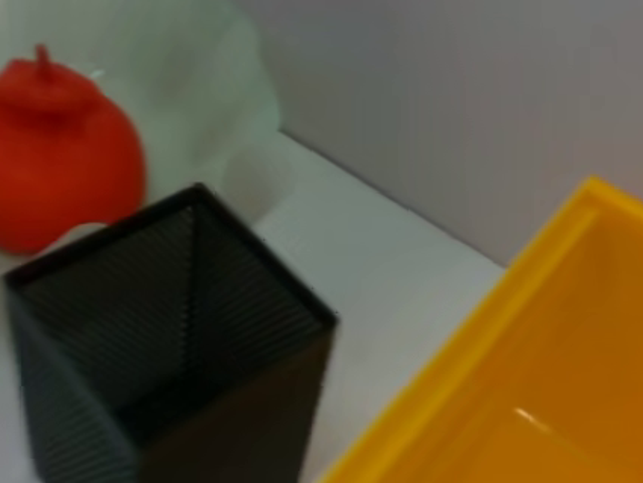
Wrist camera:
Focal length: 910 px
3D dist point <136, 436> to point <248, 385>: 11.8 cm
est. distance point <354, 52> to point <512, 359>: 18.7 cm
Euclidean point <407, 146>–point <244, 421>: 21.7 cm
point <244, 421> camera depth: 26.1 cm
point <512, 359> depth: 30.5 cm
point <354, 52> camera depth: 43.3 cm
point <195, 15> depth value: 46.0 cm
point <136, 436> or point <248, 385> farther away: point <136, 436>
